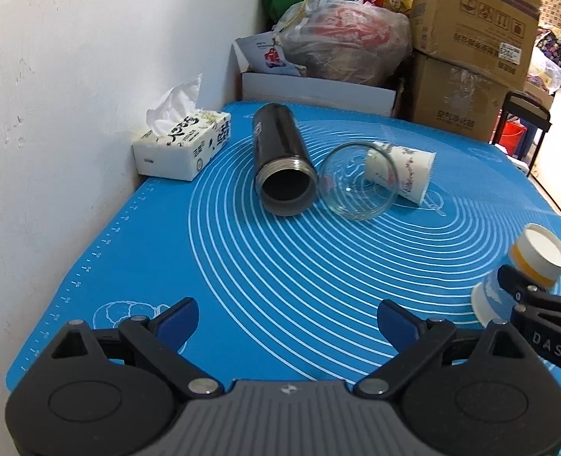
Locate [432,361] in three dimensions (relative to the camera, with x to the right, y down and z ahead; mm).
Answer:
(43, 38, 69)

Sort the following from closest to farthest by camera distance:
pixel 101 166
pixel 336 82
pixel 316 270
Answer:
pixel 316 270 → pixel 101 166 → pixel 336 82

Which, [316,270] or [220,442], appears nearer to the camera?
[220,442]

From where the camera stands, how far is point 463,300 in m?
0.222

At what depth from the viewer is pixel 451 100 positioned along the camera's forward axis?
1.943 ft

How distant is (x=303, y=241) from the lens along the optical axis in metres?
0.276

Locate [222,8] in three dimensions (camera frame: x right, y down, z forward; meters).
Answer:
(-0.125, -0.459, 0.470)

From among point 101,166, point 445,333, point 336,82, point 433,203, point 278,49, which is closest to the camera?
point 445,333

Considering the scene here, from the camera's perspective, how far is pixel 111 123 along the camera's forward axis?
282mm

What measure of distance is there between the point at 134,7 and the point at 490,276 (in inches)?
19.05

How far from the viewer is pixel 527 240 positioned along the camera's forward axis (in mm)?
160

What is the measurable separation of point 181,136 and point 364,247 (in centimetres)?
24.8

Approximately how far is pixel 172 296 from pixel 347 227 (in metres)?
0.183

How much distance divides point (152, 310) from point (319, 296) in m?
0.134

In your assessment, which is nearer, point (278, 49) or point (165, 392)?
point (165, 392)

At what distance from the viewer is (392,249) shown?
0.273 metres

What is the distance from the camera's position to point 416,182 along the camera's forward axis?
304 millimetres

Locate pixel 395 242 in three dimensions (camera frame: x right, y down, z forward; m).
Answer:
(0.118, 0.015, 0.281)

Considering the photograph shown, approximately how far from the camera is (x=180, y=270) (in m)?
0.241

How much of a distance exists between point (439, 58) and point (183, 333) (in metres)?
0.684

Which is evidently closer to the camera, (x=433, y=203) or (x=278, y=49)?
(x=433, y=203)

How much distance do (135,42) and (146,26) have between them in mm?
32

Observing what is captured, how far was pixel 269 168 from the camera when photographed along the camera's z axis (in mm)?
271
